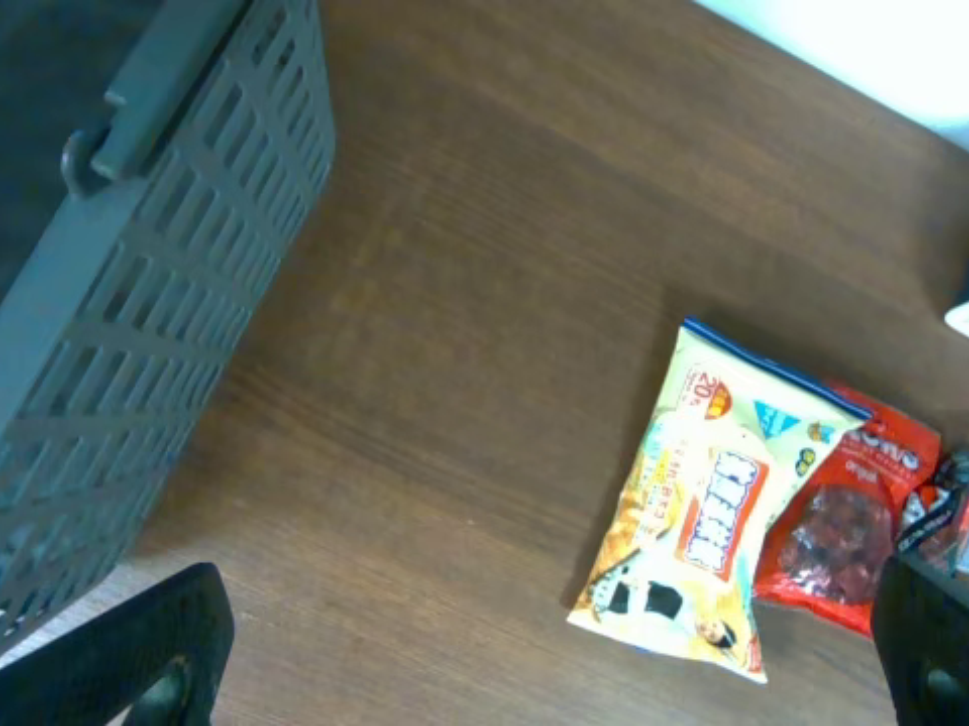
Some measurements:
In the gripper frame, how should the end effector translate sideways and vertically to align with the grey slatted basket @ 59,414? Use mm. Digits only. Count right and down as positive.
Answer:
[-179, 47]
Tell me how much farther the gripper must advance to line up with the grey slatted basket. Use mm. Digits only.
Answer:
131
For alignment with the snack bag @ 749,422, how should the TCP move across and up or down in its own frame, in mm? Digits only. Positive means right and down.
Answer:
[127, 153]
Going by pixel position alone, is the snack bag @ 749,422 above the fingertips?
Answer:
yes
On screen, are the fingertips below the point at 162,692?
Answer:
no
